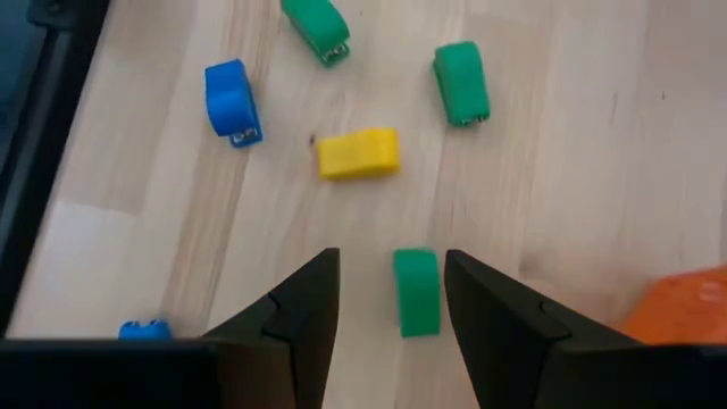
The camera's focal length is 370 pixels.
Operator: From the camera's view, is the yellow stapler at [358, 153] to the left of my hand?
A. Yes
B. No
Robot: A
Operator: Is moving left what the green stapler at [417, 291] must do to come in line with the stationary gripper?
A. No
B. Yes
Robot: B
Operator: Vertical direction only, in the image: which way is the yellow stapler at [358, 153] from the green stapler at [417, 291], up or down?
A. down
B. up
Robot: B
